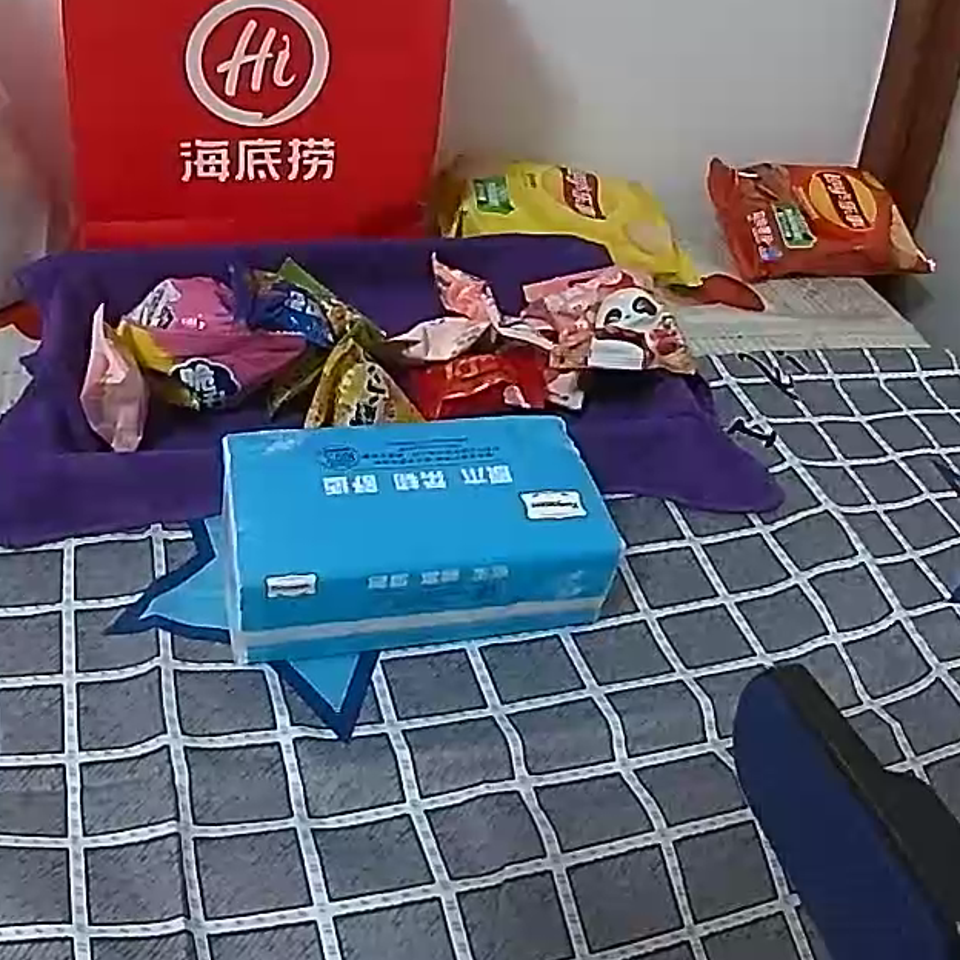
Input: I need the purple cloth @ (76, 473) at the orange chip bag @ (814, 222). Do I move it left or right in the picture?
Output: right
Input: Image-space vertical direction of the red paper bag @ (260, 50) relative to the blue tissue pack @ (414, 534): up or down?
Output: up
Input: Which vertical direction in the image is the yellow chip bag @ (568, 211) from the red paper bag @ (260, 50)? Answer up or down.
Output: down
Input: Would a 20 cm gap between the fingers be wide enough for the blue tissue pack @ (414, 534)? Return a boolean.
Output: true
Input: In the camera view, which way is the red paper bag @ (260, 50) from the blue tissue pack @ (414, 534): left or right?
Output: left
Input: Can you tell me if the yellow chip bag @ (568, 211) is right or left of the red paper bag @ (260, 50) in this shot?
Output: right
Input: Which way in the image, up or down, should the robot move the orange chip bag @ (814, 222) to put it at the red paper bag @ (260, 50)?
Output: up
